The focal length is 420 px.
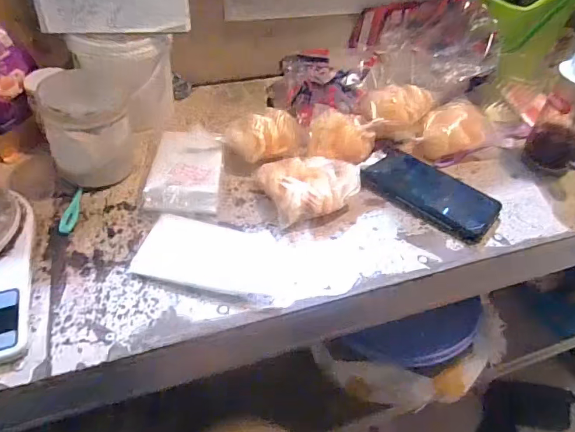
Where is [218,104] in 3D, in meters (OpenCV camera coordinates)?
(-0.105, -0.170, 0.643)

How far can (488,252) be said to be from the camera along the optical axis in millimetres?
466

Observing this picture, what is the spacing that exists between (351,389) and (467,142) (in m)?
0.461

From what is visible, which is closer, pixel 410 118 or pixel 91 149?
pixel 91 149

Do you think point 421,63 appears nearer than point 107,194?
No

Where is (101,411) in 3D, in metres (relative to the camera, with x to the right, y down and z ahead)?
(-0.273, 0.287, 0.616)

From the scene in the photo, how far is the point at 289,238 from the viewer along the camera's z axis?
0.470 metres

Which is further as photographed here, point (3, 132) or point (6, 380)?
point (3, 132)

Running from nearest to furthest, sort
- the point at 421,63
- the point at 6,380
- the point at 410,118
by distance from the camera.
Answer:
1. the point at 6,380
2. the point at 410,118
3. the point at 421,63

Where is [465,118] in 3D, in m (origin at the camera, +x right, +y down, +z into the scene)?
(0.235, -0.129, 0.557)

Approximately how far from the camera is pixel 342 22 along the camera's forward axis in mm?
679

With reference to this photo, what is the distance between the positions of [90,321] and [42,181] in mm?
221

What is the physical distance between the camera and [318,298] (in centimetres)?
41.6

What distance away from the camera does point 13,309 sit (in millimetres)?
370

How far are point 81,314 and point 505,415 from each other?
1102 millimetres

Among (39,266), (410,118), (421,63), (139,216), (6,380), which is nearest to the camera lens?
(6,380)

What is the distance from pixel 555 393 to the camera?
109.3 cm

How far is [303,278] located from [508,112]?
44.4cm

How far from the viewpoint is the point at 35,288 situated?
1.310ft

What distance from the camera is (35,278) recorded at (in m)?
0.407

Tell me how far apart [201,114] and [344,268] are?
32.8 cm

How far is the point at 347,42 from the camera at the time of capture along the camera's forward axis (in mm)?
701

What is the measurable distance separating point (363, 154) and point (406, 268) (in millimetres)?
159
